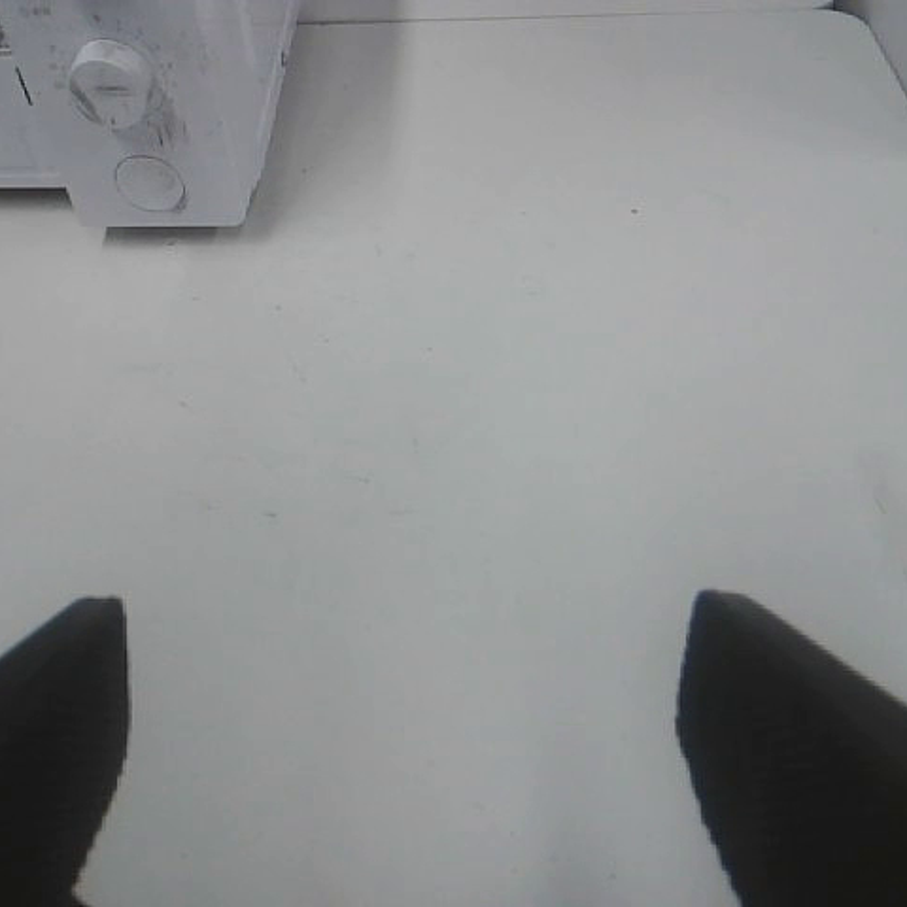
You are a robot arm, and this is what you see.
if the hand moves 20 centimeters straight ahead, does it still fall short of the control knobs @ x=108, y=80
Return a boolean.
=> true
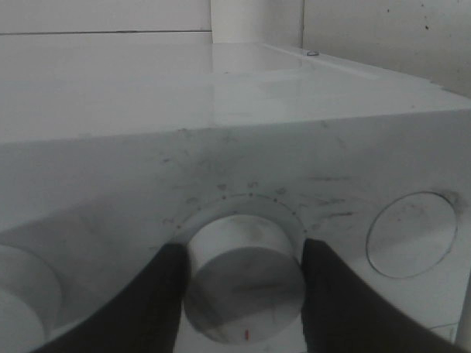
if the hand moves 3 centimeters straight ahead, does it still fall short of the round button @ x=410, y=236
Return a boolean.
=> false
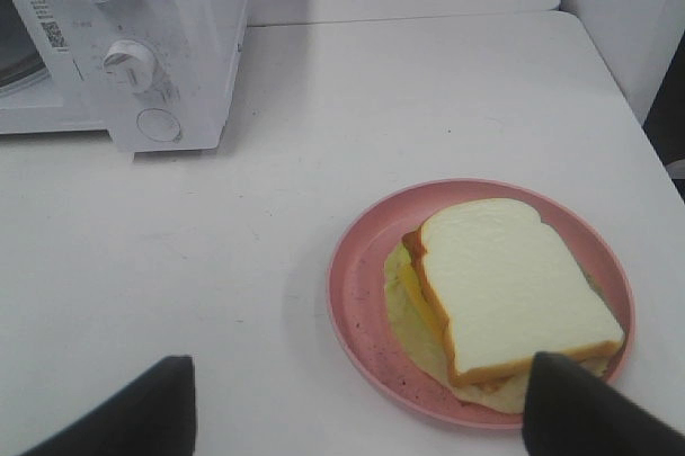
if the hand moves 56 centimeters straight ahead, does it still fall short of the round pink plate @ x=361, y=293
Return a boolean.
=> false
